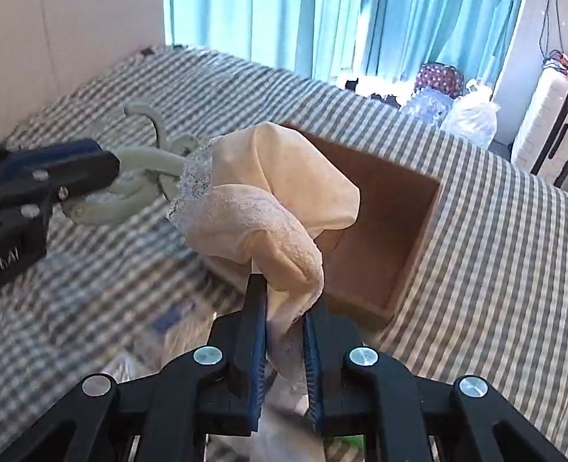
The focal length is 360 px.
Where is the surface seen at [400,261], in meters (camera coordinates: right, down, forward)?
(0.149, 0.040, 0.446)

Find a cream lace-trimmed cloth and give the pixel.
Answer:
(272, 203)

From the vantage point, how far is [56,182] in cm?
12.7

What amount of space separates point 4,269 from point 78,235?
0.408m

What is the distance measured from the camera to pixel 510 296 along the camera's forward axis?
1.349ft

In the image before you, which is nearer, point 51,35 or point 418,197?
point 418,197

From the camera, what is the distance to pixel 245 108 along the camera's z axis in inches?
25.88

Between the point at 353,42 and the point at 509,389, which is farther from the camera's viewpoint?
the point at 353,42

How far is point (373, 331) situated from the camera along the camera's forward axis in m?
0.328

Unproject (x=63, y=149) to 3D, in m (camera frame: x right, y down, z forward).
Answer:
(-0.105, -0.036, 0.146)

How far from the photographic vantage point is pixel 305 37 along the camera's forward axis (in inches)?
56.95

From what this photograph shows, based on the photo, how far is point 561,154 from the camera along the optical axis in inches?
55.58

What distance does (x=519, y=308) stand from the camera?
0.399m

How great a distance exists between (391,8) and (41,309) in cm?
233.4

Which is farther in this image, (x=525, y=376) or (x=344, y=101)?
(x=344, y=101)

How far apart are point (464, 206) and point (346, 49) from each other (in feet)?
6.100

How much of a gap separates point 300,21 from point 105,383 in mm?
1609

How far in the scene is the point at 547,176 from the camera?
1530 millimetres
